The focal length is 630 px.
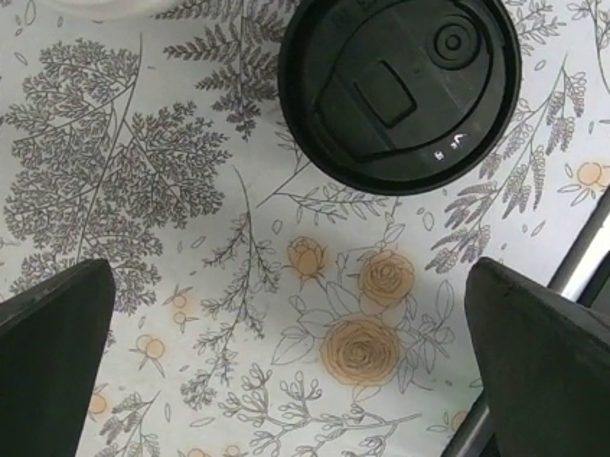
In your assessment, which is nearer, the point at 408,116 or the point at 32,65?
the point at 408,116

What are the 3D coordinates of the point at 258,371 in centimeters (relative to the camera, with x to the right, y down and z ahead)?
(-2.4, 7.2, 32.1)

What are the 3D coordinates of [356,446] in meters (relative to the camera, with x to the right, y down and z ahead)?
(0.027, 0.113, 0.332)

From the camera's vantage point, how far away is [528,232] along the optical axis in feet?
0.961

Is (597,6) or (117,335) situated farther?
(117,335)

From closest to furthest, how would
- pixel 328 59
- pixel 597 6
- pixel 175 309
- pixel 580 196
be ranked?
pixel 328 59
pixel 597 6
pixel 580 196
pixel 175 309

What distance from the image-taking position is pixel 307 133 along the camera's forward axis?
230 millimetres

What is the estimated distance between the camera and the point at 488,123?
0.220 metres

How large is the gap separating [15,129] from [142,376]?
0.139 meters

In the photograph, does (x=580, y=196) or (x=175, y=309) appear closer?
(x=580, y=196)

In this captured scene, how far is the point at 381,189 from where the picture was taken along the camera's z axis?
0.235m

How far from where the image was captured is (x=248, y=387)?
1.063 ft

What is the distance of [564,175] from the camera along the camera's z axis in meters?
0.284

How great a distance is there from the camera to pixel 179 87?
0.915ft

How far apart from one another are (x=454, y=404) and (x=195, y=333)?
13.6cm

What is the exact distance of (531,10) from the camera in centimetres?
26.3

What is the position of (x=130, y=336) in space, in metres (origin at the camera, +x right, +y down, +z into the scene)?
(-0.089, 0.055, 0.318)

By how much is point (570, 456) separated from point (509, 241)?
20.7cm

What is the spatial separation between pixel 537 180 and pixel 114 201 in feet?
0.648

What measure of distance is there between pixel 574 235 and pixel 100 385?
0.248 metres

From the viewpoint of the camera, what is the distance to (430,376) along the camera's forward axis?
318 millimetres

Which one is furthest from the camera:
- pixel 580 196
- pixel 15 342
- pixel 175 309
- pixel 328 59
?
pixel 175 309

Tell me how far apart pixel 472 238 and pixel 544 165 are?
4.6 centimetres
